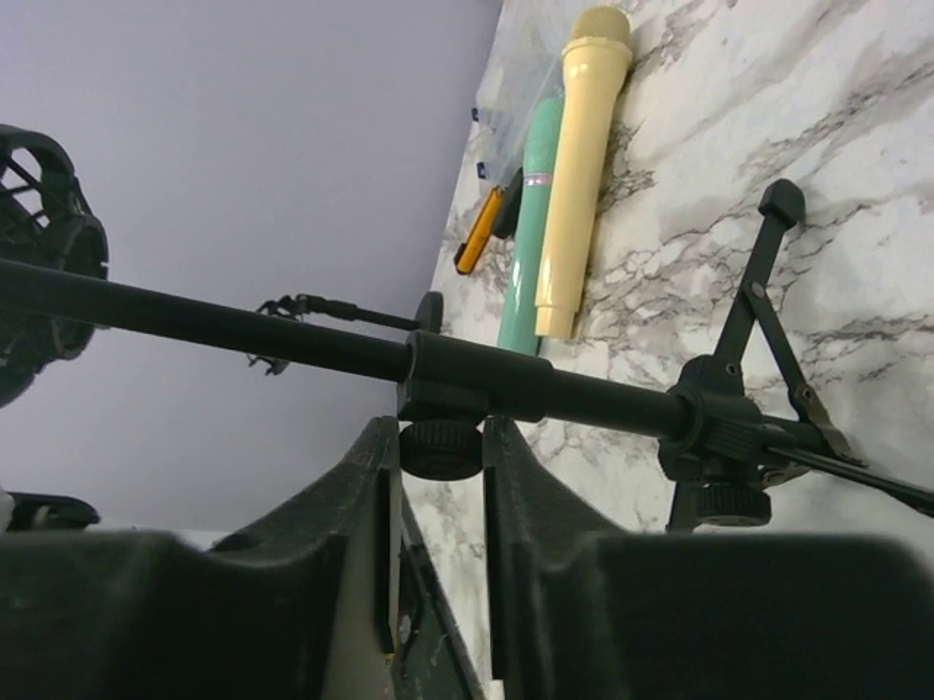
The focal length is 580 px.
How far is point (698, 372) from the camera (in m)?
0.19
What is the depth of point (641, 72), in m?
0.39
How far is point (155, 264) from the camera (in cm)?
81.8
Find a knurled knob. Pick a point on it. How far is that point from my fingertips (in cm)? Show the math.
Where the fingertips would meet: at (447, 429), depth ~ 14.9 cm
Knurled knob: at (441, 446), depth ~ 13.5 cm
Ahead = object depth - fingertip depth = 13.5 - 14.9 = -1.4 cm
Right of the fingertips ~ -0.1 cm
Down from the fingertips ~ 0.2 cm
Straight-line distance = sqrt(ahead**2 + right**2 + down**2) = sqrt((-1.4)**2 + (-0.1)**2 + 0.2**2) = 1.4 cm
